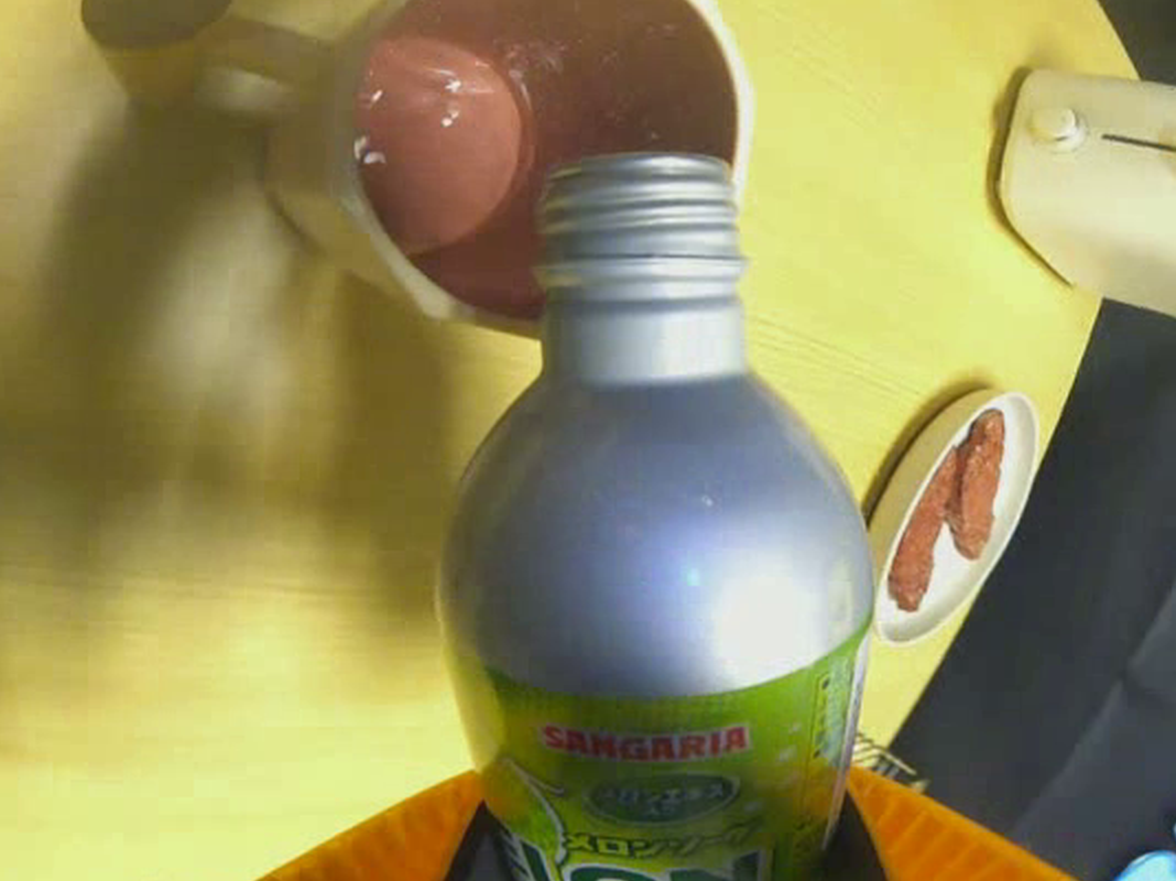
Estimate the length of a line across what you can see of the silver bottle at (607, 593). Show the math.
True span ≈ 5.7 cm
Opposite edges: (443, 593), (875, 593)
Span in the image = 875 − 443 = 432 px
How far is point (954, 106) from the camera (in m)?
0.359
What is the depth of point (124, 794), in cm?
23.8
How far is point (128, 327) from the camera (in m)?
0.190
